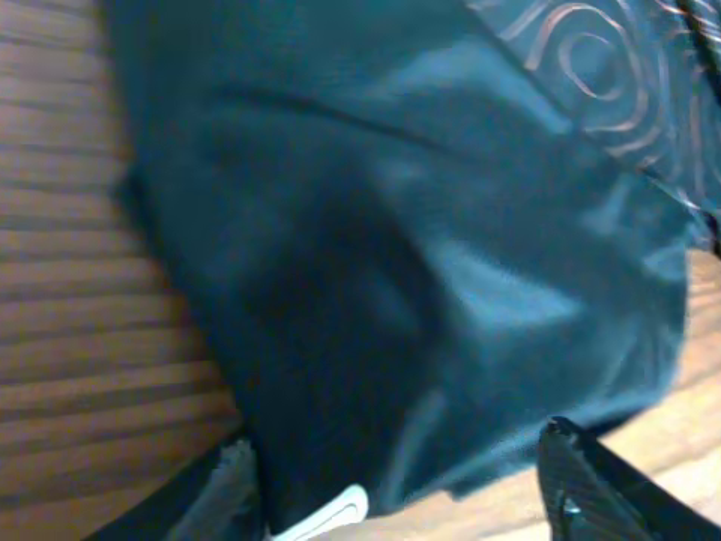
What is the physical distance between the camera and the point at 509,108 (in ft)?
0.485

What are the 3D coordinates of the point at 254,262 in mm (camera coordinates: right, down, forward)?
(-21, -2, 103)

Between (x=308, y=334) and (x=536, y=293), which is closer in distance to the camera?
(x=308, y=334)

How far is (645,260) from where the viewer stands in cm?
16.9

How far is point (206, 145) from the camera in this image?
4.07 inches

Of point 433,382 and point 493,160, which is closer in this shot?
point 433,382

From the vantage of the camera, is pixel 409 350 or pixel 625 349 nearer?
pixel 409 350

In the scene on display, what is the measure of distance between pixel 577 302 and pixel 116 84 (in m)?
0.131

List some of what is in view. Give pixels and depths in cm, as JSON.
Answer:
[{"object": "plain black cloth", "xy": [419, 286], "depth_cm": 11.7}]

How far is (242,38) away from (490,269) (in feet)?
0.269

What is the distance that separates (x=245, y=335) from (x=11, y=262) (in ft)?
0.135

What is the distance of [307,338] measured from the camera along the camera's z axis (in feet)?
0.344

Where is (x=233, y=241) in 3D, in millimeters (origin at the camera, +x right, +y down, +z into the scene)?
(-25, -6, 102)

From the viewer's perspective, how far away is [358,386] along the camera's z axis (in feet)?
0.351

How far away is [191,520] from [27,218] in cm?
6.2

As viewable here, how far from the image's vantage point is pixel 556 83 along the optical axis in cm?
16.9

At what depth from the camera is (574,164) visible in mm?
160

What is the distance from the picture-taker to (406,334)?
11.4 centimetres
